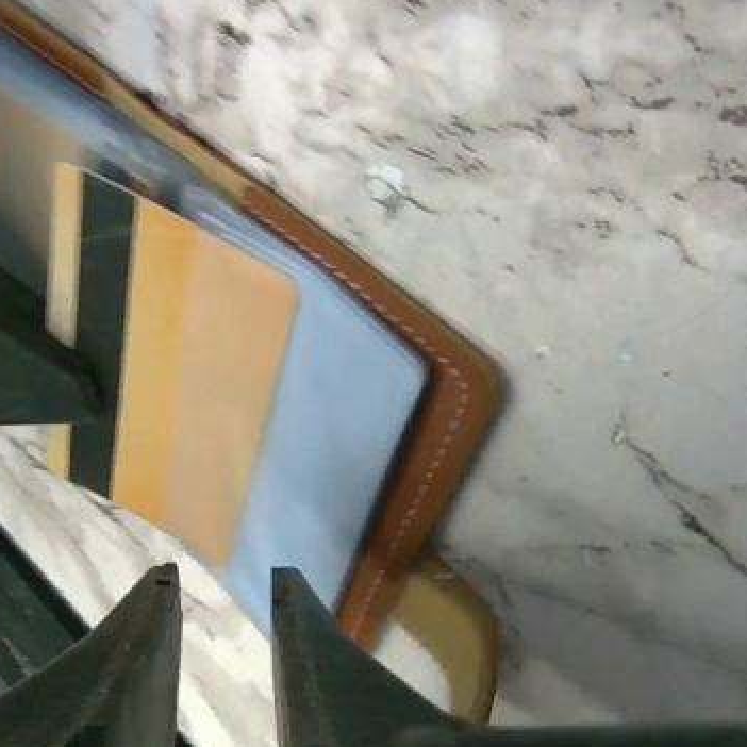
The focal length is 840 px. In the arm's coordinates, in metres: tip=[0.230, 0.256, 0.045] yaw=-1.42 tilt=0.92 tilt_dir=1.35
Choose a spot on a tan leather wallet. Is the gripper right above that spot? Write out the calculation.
Tan leather wallet: pixel (456, 409)
Going straight down, the gripper lands at: (321, 532)
Error right in the picture ≈ 0.027 m
Error up in the picture ≈ 0.036 m
Picture right, in the arm's axes = (cos(yaw), sin(yaw)) = (cos(-1.42), sin(-1.42)) = (0.150, -0.989)
Picture up, in the arm's axes = (-sin(yaw), cos(yaw)) = (0.989, 0.150)
Move = error right × picture right + error up × picture up = 0.027 × (0.150, -0.989) + 0.036 × (0.989, 0.150) = (0.040, -0.021) m
Goal = tip + move = (0.230, 0.256) + (0.040, -0.021) = (0.270, 0.235) m
Length of the move = √(0.040² + (-0.021)²) = 0.045 m
Lined up (within 0.02 m)? 0.045 ≥ 0.02, so no
